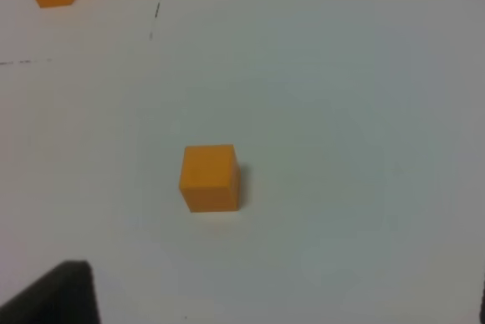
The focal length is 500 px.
I'm about to grab the square at 209,185. How wide is it in centimetres?
4.9 cm.
